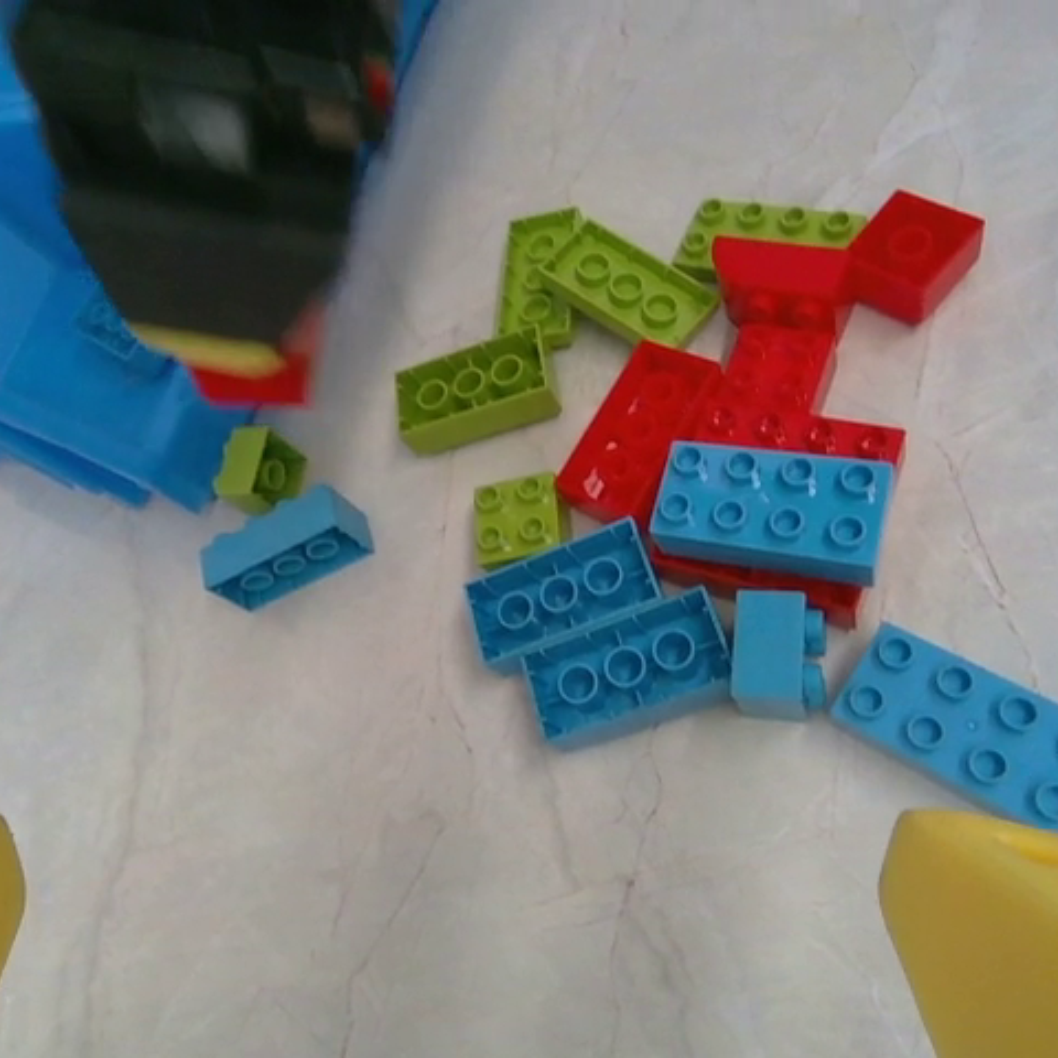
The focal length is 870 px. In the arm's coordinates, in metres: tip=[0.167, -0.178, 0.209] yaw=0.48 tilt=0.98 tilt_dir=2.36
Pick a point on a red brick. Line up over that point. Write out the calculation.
Red brick: pixel (254, 389)
Where the gripper would land: (729, 919)
Error right in the picture ≈ -0.091 m
Error up in the picture ≈ 0.134 m
Picture right, in the arm's axes = (cos(yaw), sin(yaw)) = (cos(0.48), sin(0.48)) = (0.887, 0.462)
Picture up, in the arm's axes = (-sin(yaw), cos(yaw)) = (-0.462, 0.887)
Move = error right × picture right + error up × picture up = -0.091 × (0.887, 0.462) + 0.134 × (-0.462, 0.887) = (-0.143, 0.077) m
Goal = tip + move = (0.167, -0.178) + (-0.143, 0.077) = (0.024, -0.101) m
Length of the move = √((-0.143)² + 0.077²) = 0.162 m
Already lined up (within 0.02 m)? 0.162 ≥ 0.02, so no
